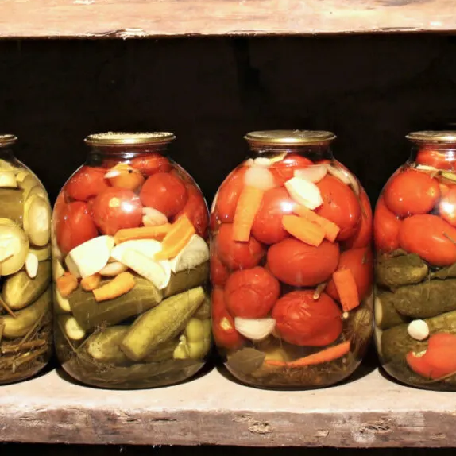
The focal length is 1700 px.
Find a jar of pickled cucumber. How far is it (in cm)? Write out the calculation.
Position in the image: (454, 265)
Edge pixels: (451, 133), (454, 389)
Size in pixels = sqrt((454 - 451)^2 + (389 - 133)^2) = 256 px
True size: about 23.7 cm
Distance = focal length * true size / size in pixels = 1700 * 23.7 / 256 = 157.4 cm
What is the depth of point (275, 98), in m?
1.91
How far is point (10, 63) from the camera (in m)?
1.92
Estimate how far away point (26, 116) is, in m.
1.92
